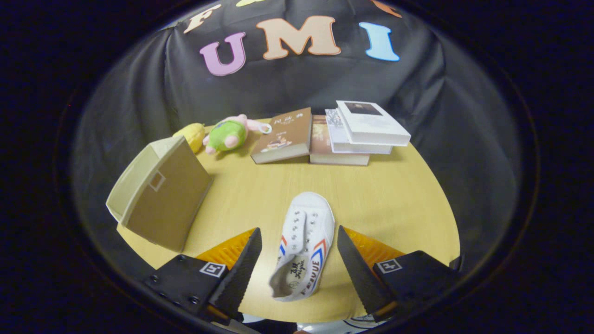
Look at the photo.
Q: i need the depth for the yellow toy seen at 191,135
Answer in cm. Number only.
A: 45.5
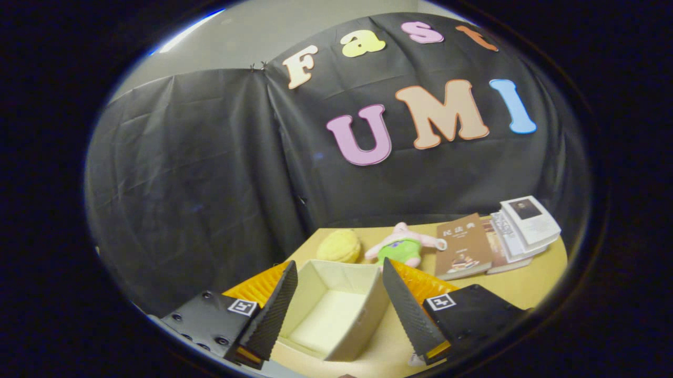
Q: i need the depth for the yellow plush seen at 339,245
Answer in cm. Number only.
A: 55.2
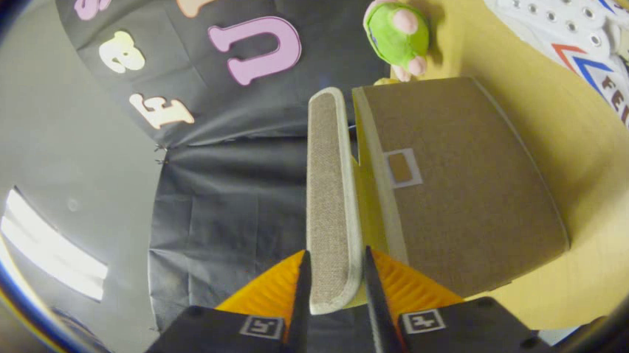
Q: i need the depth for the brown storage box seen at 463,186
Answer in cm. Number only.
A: 17.2
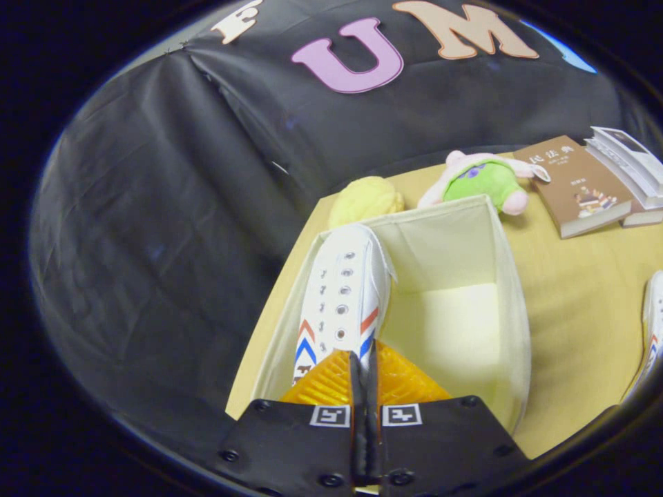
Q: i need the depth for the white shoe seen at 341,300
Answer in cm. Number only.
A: 15.3
